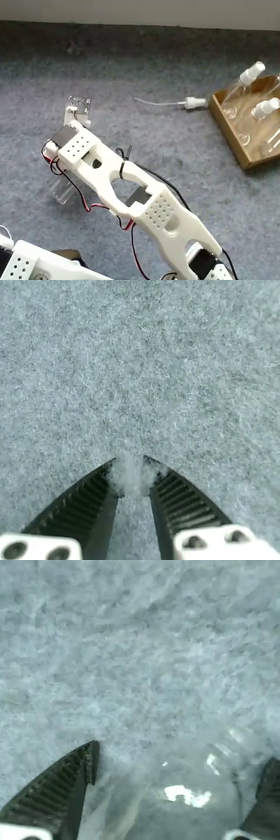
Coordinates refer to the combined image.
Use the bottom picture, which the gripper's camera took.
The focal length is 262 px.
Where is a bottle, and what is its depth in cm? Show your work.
Pixel: (183, 799)
Opposite edges: (114, 783), (256, 783)
Apparent span = 256 - 114 = 142 px
Real span ~ 5.8 cm
Distance from the camera = focal length * real span / apparent span = 262 * 5.8 / 142 = 10.7 cm
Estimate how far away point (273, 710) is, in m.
0.10
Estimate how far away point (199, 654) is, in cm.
9.6
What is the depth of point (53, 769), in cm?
10.0
